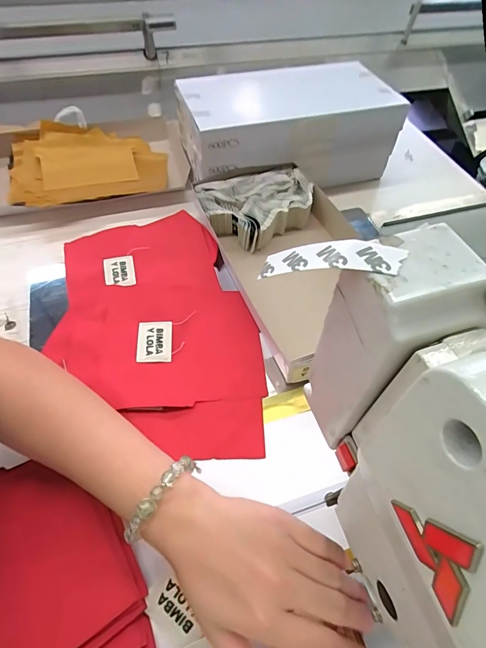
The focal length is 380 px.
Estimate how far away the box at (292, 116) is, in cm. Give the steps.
Opposite edges: (179, 131), (409, 108)
Physical size: about 35.8 cm
Size in the image = sqrt((409 - 179)^2 + (131 - 108)^2) = 231 px
Distance = focal length * physical size / size in the image = 380 * 35.8 / 231 = 58.9 cm
